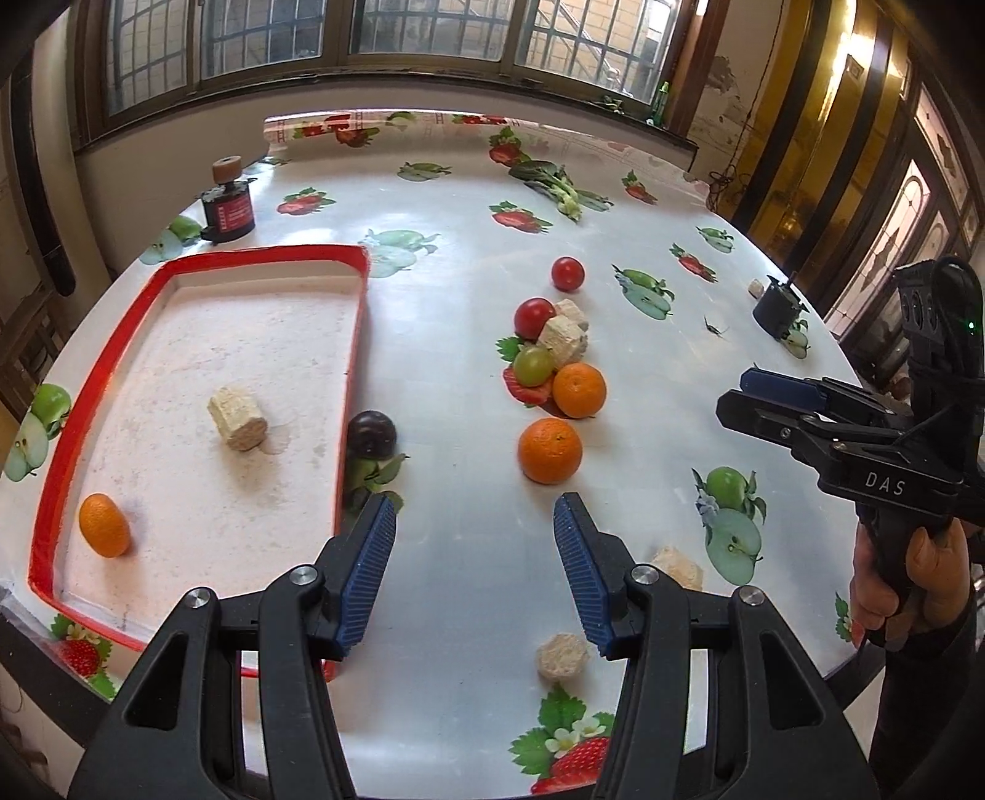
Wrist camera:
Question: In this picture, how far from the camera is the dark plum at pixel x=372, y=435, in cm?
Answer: 19.2 cm

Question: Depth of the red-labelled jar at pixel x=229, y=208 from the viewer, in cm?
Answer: 30.0 cm

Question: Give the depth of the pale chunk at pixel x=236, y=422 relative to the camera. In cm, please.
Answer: 17.3 cm

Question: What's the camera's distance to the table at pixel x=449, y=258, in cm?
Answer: 34.1 cm

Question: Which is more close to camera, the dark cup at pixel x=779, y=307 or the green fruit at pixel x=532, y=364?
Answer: The green fruit

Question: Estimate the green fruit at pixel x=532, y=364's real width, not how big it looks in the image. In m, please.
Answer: 0.028 m

